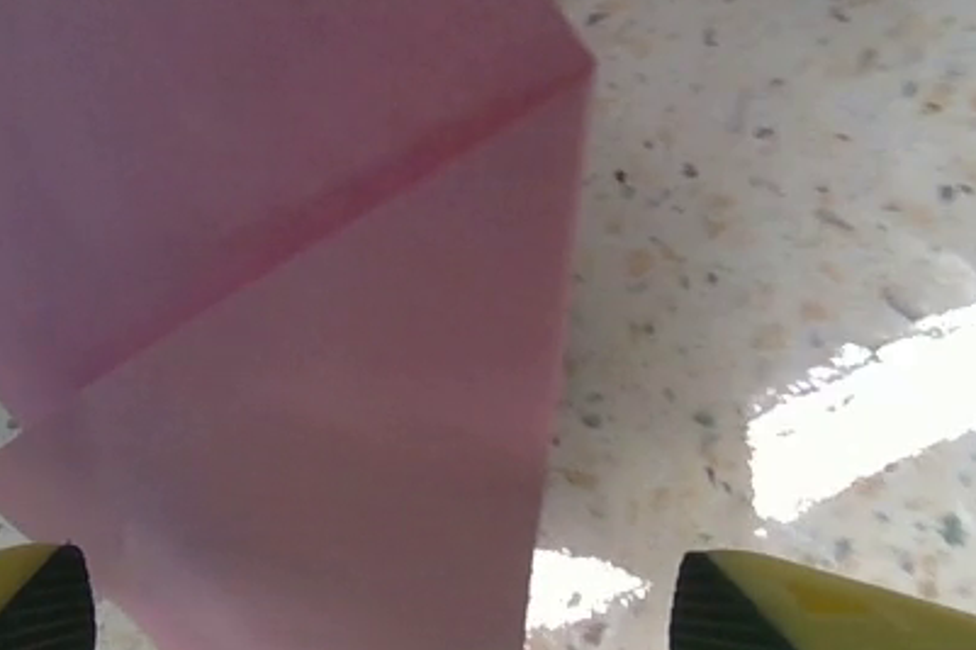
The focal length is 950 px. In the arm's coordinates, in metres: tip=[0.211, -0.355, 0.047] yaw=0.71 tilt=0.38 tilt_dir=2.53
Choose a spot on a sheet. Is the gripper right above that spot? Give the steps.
Sheet: pixel (198, 149)
Spot straight below the gripper: (407, 472)
Gap right in the image ≈ -0.027 m
Gap up in the image ≈ 0.043 m
Image right, in the arm's axes = (cos(yaw), sin(yaw)) = (cos(0.71), sin(0.71)) = (0.758, 0.652)
Image up, in the arm's axes = (-sin(yaw), cos(yaw)) = (-0.652, 0.758)
Move = gap right × image right + gap up × image up = -0.027 × (0.758, 0.652) + 0.043 × (-0.652, 0.758) = (-0.049, 0.015) m
New position = tip + move = (0.211, -0.355) + (-0.049, 0.015) = (0.162, -0.340) m
Distance to move = √((-0.049)² + 0.015²) = 0.051 m
Lined up (within 0.02 m)? 0.051 ≥ 0.02, so no
